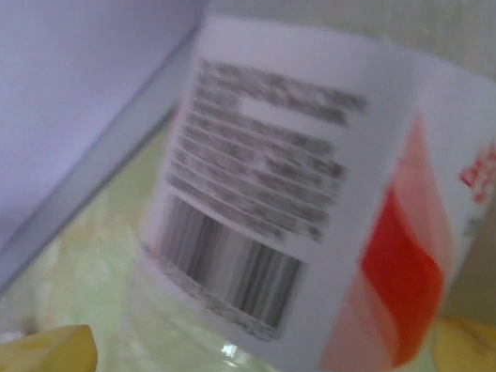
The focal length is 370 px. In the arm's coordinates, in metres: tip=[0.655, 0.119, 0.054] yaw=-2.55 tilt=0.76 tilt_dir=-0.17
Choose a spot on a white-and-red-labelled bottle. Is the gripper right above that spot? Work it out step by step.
White-and-red-labelled bottle: at (329, 224)
Where the gripper would land: (313, 313)
Offset right in the picture ≈ 0.034 m
Offset up in the picture ≈ 0.030 m
Picture right, in the arm's axes = (cos(yaw), sin(yaw)) = (cos(-2.55), sin(-2.55)) = (-0.830, -0.558)
Picture up, in the arm's axes = (-sin(yaw), cos(yaw)) = (0.558, -0.830)
Move = offset right × picture right + offset up × picture up = 0.034 × (-0.830, -0.558) + 0.030 × (0.558, -0.830) = (-0.011, -0.044) m
Target = tip + move = (0.655, 0.119) + (-0.011, -0.044) = (0.644, 0.075) m
Distance to move = √((-0.011)² + (-0.044)²) = 0.045 m
Lined up (within 0.02 m)? 0.045 ≥ 0.02, so no
